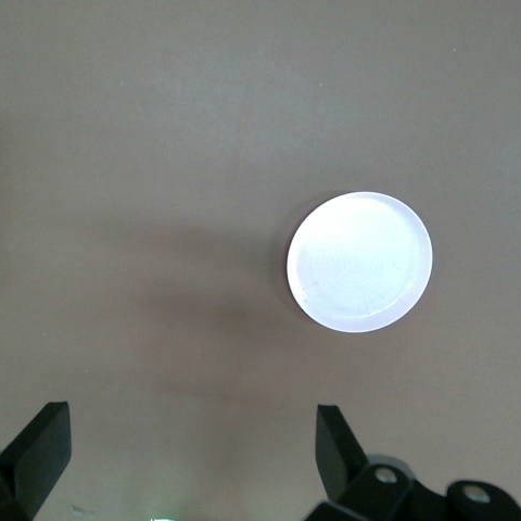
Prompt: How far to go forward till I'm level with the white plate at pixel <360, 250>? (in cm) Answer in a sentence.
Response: The along-axis distance from the fingertips to the white plate at pixel <360, 250> works out to 38.6 cm.

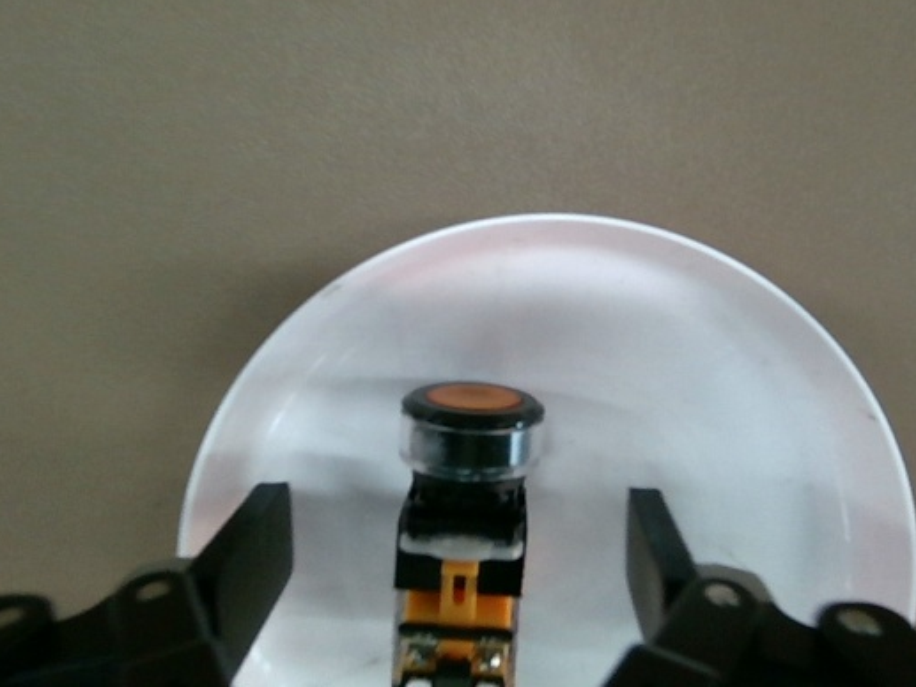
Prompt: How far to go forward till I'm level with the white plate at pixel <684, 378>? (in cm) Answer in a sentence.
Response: The along-axis distance from the fingertips to the white plate at pixel <684, 378> works out to 2.2 cm.

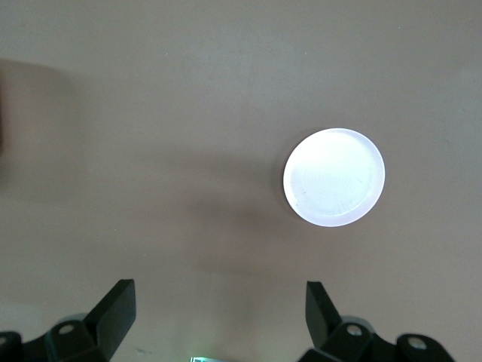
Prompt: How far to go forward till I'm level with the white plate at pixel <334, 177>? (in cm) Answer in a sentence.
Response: The along-axis distance from the fingertips to the white plate at pixel <334, 177> works out to 38.5 cm.

